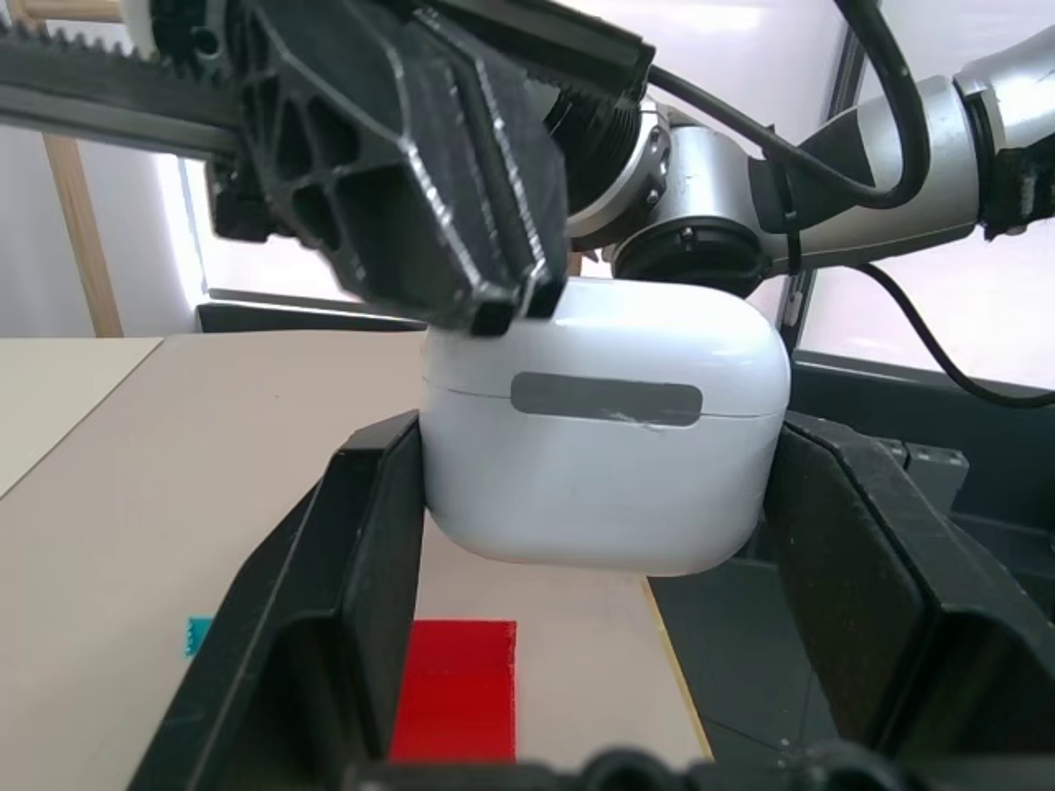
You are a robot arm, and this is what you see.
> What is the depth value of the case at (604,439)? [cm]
About 9 cm
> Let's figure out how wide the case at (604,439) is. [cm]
About 5 cm
